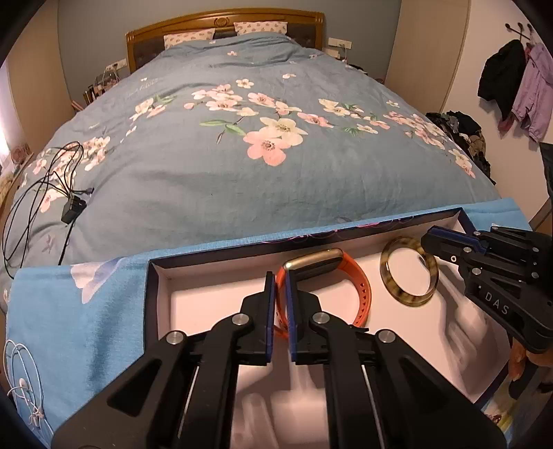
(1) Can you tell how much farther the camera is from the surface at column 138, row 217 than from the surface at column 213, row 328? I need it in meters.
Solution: about 0.190 metres
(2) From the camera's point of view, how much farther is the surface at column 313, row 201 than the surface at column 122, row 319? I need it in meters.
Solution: about 0.208 metres
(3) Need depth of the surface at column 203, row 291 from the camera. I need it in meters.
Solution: about 0.142 metres
